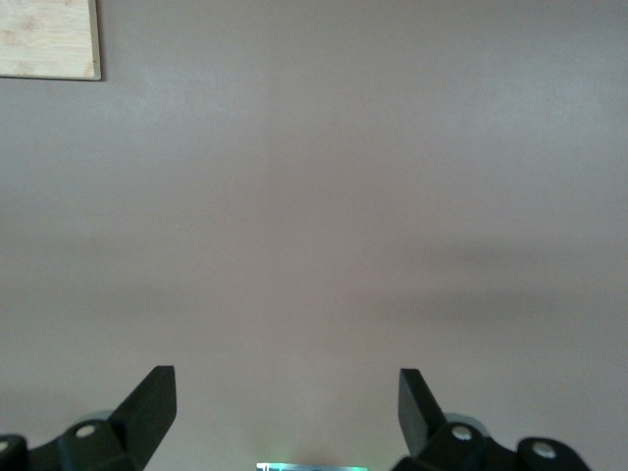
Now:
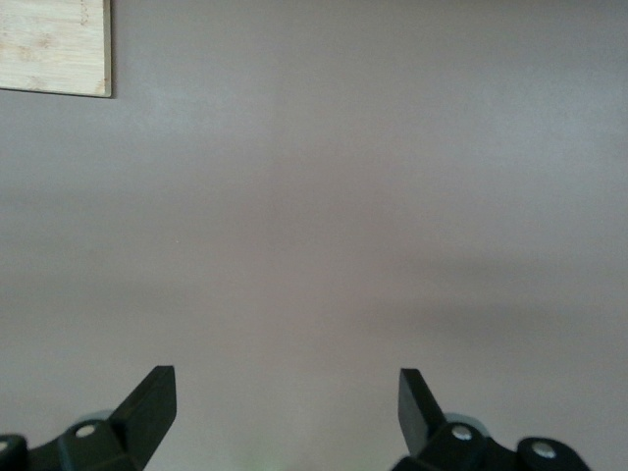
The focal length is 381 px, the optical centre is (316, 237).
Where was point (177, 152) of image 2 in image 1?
[171, 134]
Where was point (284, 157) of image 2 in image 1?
[281, 134]
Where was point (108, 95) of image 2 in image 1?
[98, 78]
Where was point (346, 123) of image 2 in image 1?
[343, 95]
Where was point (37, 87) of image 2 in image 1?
[25, 73]
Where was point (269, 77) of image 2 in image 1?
[262, 51]
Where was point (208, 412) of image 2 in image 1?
[216, 397]
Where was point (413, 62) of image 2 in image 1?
[410, 28]
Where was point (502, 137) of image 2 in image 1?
[505, 103]
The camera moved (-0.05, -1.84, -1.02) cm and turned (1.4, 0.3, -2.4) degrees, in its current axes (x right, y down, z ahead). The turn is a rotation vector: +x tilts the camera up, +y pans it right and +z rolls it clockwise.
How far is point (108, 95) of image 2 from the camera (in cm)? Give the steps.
Match in image 1: (98, 78)
Lens distortion: small
Corrected for the turn = (98, 78) rotated by (-1.4, -0.3, 2.4) degrees = (104, 79)
Disparity in y = 79 - 95 = -16 px
Pixels from centre = 79 - 237 = -158 px
Depth = (focal length · move down - pixels from centre · move ahead) / disparity = (381 · (-1.84) - (-158) · (-1.02)) / (-16) = (-701.04 - 161.16) / (-16) = -862.2 / (-16) = 53.9 cm
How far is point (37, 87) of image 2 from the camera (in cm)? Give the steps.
Match in image 1: (25, 73)
Lens distortion: small
Corrected for the turn = (25, 73) rotated by (-1.4, -0.3, 2.4) degrees = (32, 71)
Disparity in y = 71 - 87 = -16 px
Pixels from centre = 71 - 237 = -166 px
Depth = (focal length · move down - pixels from centre · move ahead) / disparity = (381 · (-1.84) - (-166) · (-1.02)) / (-16) = (-701.04 - 169.32) / (-16) = -870.36 / (-16) = 54.4 cm
